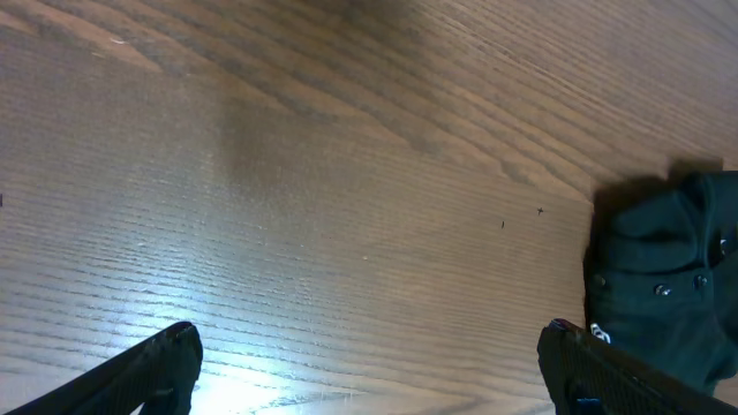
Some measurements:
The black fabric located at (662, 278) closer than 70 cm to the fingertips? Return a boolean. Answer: true
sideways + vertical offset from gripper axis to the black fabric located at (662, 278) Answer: 23.0 cm to the right, 10.7 cm down
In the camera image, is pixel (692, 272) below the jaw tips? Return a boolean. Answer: false
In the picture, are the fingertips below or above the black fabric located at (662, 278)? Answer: below
